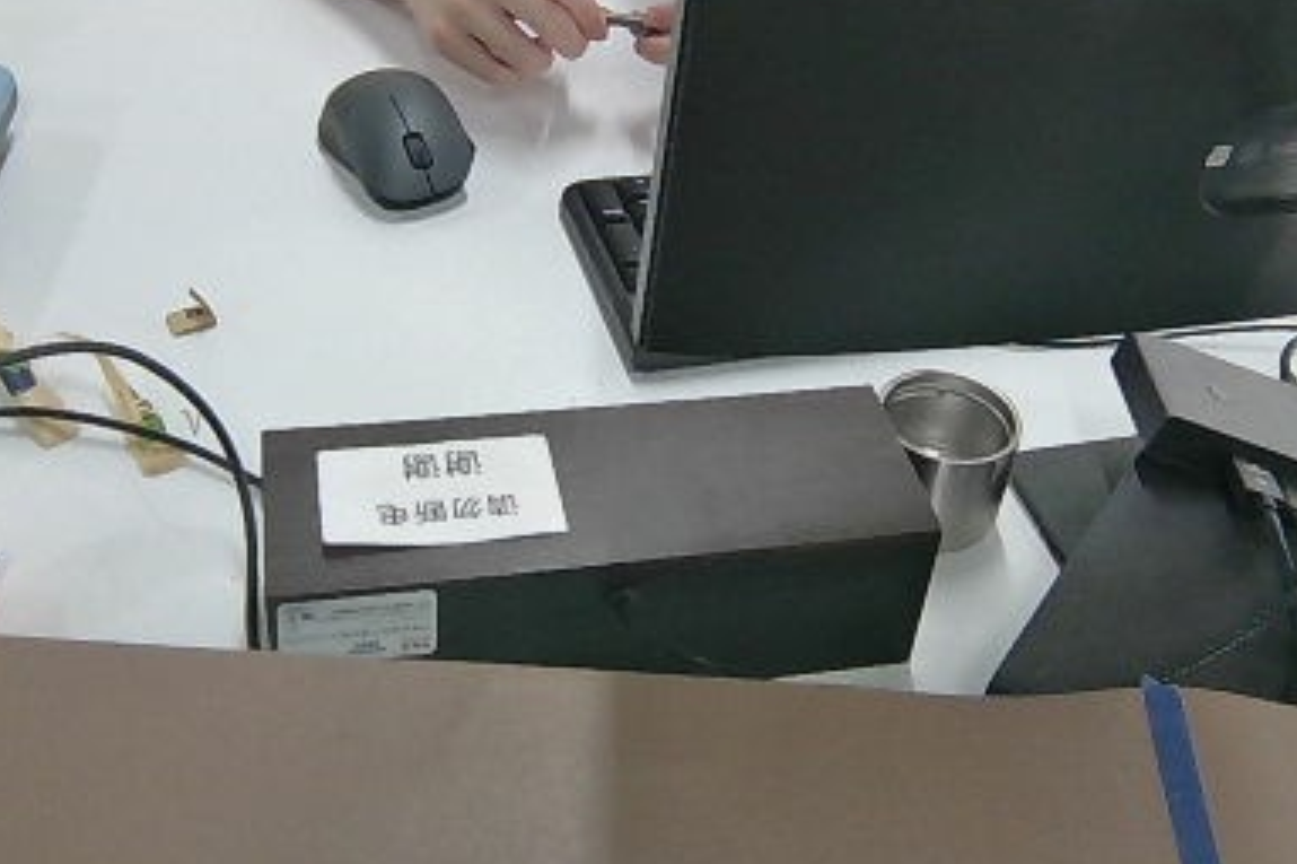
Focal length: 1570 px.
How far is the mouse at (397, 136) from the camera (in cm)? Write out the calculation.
Actual size: about 6.4 cm
Edges: (356, 178), (442, 92)
Apparent size = sqrt((442 - 356)^2 + (178 - 92)^2) = 122 px
Distance from the camera = focal length * actual size / apparent size = 1570 * 6.4 / 122 = 82.4 cm
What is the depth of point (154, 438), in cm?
62.9
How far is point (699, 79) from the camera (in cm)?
42.2
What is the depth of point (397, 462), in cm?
54.0
